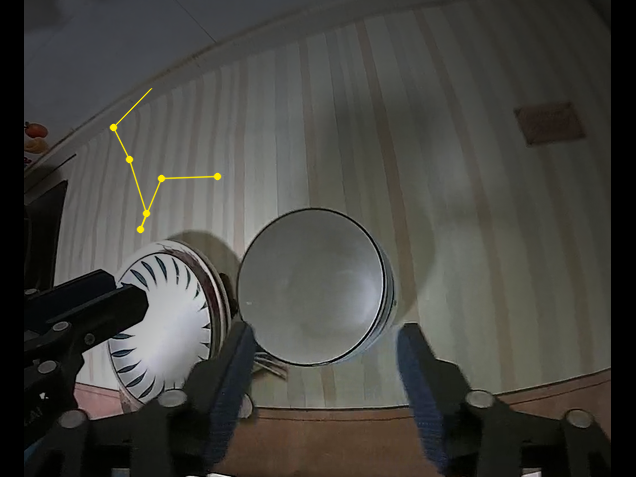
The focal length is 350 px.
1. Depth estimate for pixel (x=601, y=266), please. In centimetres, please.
24.9 cm.
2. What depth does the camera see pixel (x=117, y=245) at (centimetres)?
48.3 cm.
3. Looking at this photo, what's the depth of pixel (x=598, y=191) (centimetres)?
26.3 cm.
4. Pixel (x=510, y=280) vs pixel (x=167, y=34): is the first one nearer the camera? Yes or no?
Yes.
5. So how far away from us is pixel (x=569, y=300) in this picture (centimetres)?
25.6 cm.
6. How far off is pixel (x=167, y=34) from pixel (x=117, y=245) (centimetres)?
32.5 cm.
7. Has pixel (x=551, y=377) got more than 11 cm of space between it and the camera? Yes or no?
Yes.
